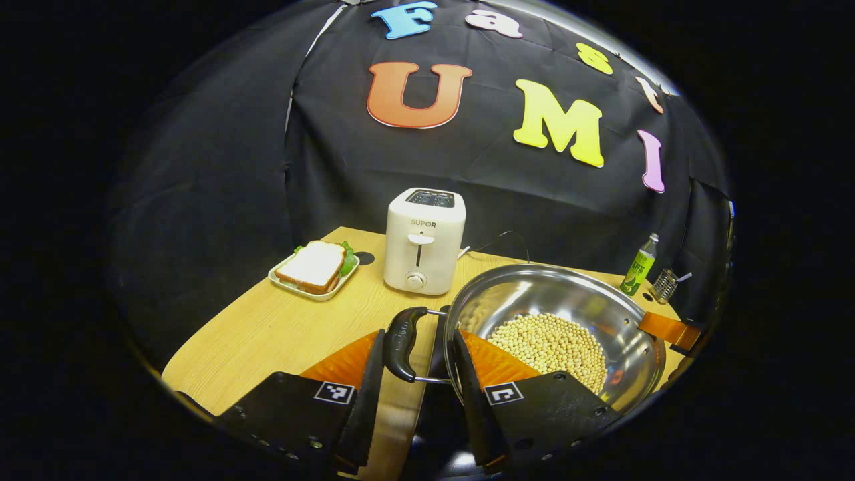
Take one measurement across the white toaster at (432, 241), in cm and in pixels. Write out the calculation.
Real size ≈ 11.2 cm
Opposite edges: (386, 235), (460, 246)
Size in the image = √((460 − 386)² + (246 − 235)²) = 75 px
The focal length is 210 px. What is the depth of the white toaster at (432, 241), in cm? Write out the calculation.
Distance from the camera = focal length × real size ÷ size in the image = 210 × 11.2 ÷ 75 = 31.4 cm
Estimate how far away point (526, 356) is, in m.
0.169
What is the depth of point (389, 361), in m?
0.108
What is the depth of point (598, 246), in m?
0.569
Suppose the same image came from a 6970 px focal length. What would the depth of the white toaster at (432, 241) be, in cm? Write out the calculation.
Distance from the camera = focal length × real size ÷ size in the image = 6970 × 11.2 ÷ 75 = 1040.9 cm
